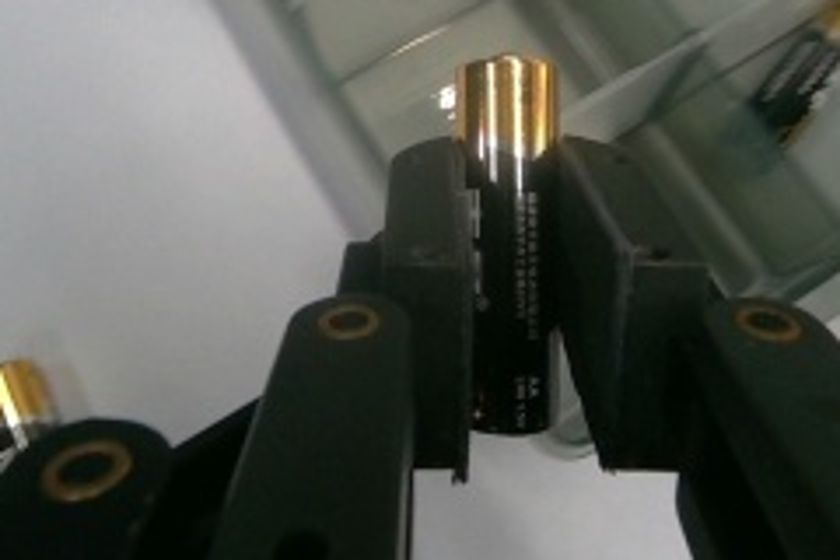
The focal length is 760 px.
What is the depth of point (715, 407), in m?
0.07
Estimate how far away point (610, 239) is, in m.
0.08
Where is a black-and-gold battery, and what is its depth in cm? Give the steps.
Location: (505, 85)
Edge pixels: (505, 57), (505, 432)
Span in the image = 432 − 57 = 375 px
Actual span ≈ 4.7 cm
Distance from the camera = focal length × actual span / span in the image = 760 × 4.7 / 375 = 9.5 cm
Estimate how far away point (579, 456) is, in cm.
16.3
